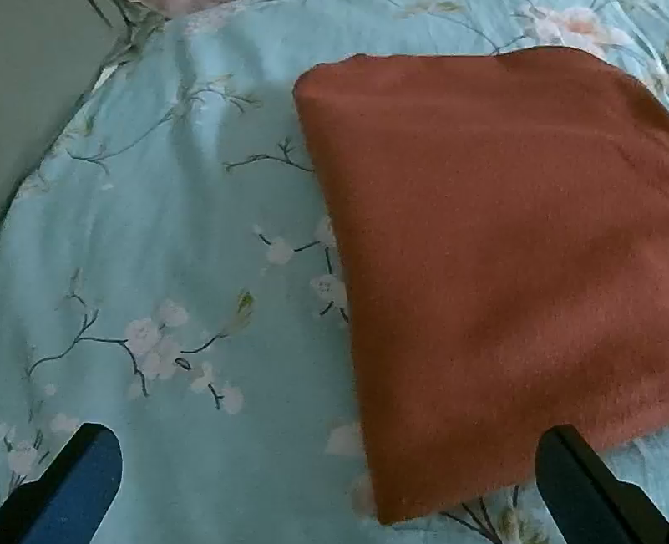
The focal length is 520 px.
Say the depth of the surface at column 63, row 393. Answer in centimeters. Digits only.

26.1

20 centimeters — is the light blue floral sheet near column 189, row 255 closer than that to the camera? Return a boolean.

false

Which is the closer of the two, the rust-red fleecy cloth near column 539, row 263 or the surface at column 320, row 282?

rust-red fleecy cloth near column 539, row 263

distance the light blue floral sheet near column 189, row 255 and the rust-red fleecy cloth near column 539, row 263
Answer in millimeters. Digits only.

212

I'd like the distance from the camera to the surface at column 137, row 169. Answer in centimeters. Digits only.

40.5

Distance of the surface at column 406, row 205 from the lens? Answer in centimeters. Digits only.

24.7

